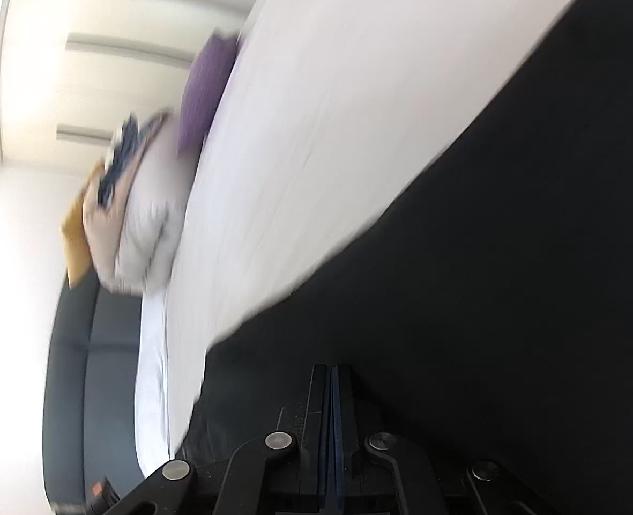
Work out how far point column 525, row 429 is from the camera's viewpoint. Answer: 7.3 centimetres
Need the farther of point column 499, row 363 and point column 154, row 36 from the camera. Answer: point column 154, row 36
Pick the farther one: point column 101, row 262 or point column 240, row 501. Answer: point column 101, row 262
Check which of point column 352, row 502 and point column 87, row 443 is farther from the camera. Answer: point column 87, row 443
Say how far point column 87, row 443 is from point column 525, row 429. Answer: 176.1 centimetres
